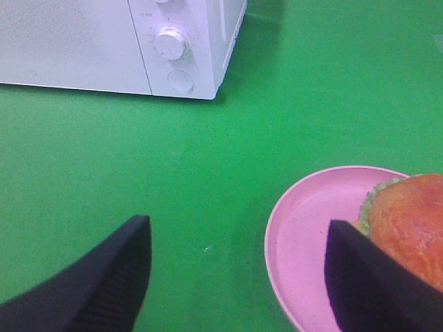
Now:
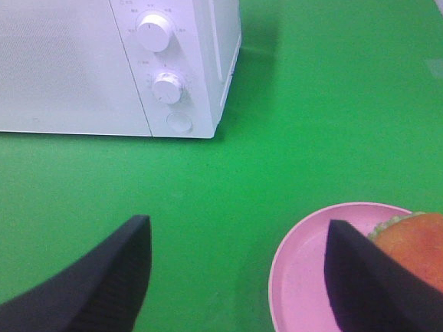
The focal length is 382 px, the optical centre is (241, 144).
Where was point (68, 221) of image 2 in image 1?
[64, 174]
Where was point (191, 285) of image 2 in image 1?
[187, 239]
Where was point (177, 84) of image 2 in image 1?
[180, 39]
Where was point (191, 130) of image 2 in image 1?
[192, 90]
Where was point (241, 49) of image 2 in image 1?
[246, 15]
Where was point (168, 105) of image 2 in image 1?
[170, 61]
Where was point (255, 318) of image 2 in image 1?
[249, 271]
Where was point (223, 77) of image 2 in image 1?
[227, 39]
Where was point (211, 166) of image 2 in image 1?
[210, 127]
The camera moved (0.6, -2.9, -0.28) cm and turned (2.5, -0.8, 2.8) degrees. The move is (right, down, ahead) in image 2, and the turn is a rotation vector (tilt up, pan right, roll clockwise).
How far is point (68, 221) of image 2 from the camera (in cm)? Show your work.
In image 1: (64, 174)
Lens distortion: small
With the camera's turn undone = (64, 174) rotated by (-2.5, 0.8, -2.8) degrees = (72, 199)
Parallax in y = 199 - 221 = -22 px
Pixels from centre = 199 - 144 = 55 px
Depth = (focal length · move down - pixels from centre · move ahead) / parallax = (382 · (-2.9) - 55 · (-0.28)) / (-22) = (-1107.8 - (-15.4)) / (-22) = -1092.4 / (-22) = 49.7 cm
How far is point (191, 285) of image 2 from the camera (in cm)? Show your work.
In image 1: (187, 239)
Lens distortion: small
With the camera's turn undone = (187, 239) rotated by (-2.5, 0.8, -2.8) degrees = (197, 259)
Parallax in y = 259 - 285 = -26 px
Pixels from centre = 259 - 144 = 115 px
Depth = (focal length · move down - pixels from centre · move ahead) / parallax = (382 · (-2.9) - 115 · (-0.28)) / (-26) = (-1107.8 - (-32.2)) / (-26) = -1075.6 / (-26) = 41.4 cm
